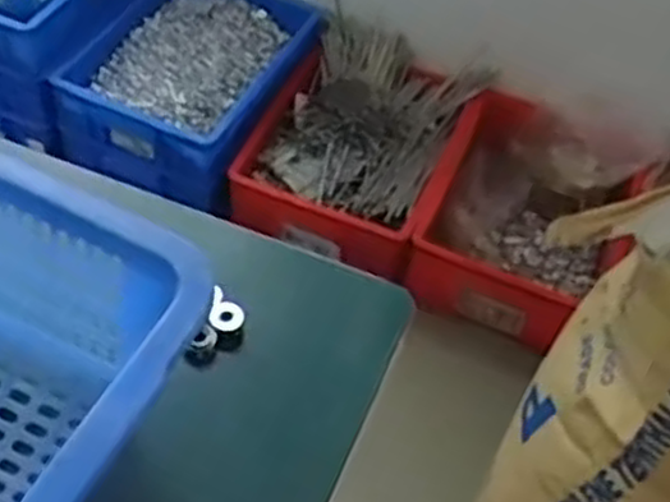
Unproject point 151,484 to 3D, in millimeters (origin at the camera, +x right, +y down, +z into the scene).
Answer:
(-104, 133, 539)

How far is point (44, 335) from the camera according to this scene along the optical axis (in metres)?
0.520

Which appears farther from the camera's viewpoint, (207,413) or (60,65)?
(60,65)

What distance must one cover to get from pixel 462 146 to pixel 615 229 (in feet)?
2.149

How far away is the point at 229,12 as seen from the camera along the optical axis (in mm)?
1803

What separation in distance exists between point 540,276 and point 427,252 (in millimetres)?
227

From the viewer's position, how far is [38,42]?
60.71 inches

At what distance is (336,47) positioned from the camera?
1.790 m

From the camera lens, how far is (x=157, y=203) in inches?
23.84

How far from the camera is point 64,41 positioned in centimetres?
158.7

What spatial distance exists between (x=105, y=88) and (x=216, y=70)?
0.195 metres

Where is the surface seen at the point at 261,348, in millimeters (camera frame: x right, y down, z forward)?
(-43, 57, 562)

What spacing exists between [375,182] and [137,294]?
3.566ft

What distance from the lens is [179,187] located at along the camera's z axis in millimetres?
1607

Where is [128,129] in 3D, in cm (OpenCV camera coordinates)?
(-34.1, -20.1, 156.2)

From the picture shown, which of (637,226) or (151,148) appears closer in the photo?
(637,226)

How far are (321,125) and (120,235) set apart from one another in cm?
117.7

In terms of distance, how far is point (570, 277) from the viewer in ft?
5.032

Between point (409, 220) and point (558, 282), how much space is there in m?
0.260

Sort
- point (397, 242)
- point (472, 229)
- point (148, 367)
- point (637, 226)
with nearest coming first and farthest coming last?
point (148, 367), point (637, 226), point (397, 242), point (472, 229)

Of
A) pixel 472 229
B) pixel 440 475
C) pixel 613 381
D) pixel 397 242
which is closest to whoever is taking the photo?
pixel 613 381

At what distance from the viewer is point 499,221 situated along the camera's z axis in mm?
1630

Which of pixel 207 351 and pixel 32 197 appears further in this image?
pixel 207 351
